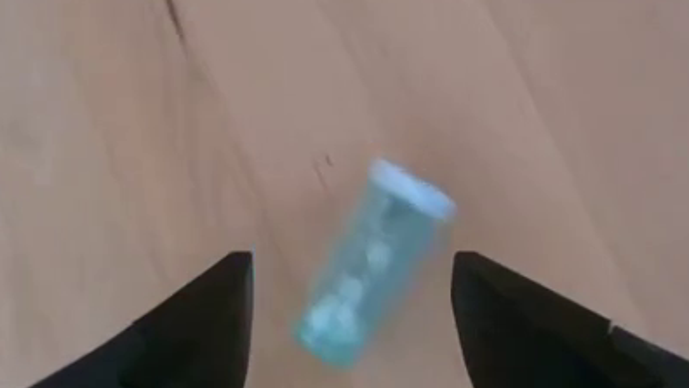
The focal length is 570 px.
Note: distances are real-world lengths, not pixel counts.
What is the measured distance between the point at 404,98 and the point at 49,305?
0.151 m

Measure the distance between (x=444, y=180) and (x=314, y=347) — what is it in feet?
0.236

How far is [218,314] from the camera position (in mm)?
75

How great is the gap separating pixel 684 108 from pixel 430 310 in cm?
10.3

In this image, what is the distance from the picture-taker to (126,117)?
20.1 cm

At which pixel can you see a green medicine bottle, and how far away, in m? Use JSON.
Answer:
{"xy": [367, 268], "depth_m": 0.192}

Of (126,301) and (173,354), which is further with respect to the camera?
(126,301)

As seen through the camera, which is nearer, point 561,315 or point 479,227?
point 561,315

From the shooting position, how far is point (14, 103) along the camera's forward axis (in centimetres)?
20.6

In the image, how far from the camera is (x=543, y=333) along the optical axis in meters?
0.079

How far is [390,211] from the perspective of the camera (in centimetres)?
19.0

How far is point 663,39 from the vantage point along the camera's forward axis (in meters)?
0.182

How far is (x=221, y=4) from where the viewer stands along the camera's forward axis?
7.74 inches

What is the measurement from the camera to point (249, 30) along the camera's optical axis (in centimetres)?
19.6

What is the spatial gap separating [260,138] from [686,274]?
0.145 meters

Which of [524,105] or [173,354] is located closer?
[173,354]

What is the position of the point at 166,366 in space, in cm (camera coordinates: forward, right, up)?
(6.1, -2.0, -1.9)

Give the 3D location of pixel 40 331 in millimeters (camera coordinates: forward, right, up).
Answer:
(206, -114, -52)
